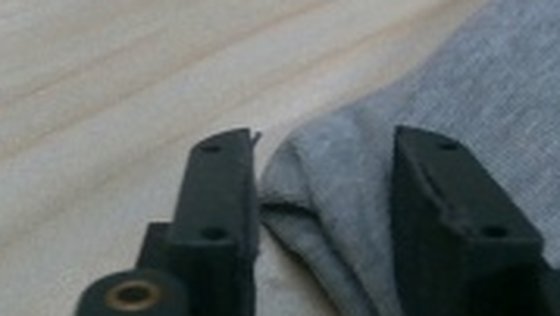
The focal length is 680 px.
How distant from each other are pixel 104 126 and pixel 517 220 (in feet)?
0.255

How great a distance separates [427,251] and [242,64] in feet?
0.222

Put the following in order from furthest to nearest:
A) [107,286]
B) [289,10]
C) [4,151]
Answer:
[289,10] > [4,151] > [107,286]

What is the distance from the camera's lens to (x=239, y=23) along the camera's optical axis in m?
0.142

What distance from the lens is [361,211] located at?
0.319ft

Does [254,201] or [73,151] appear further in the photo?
[73,151]

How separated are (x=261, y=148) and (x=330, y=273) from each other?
0.124ft

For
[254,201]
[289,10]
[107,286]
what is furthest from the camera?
[289,10]

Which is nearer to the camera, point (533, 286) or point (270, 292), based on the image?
point (533, 286)

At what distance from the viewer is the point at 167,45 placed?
0.136 metres

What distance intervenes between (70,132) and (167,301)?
0.214ft

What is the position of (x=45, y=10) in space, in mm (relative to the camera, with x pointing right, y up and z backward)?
(-47, 30, -135)

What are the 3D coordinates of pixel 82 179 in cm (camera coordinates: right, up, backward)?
(-3.5, -0.4, -11.9)

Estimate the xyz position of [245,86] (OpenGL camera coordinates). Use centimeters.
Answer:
(-0.7, 1.4, -13.5)

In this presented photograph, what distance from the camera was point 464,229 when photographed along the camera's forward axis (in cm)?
7.5

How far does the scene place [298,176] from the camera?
101 mm

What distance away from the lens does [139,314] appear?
0.215ft

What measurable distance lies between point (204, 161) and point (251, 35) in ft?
0.189

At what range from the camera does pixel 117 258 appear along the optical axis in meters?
0.114

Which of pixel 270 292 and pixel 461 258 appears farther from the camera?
pixel 270 292

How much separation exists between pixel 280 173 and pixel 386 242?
19mm

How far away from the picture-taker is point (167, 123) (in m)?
0.128

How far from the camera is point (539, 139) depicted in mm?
122
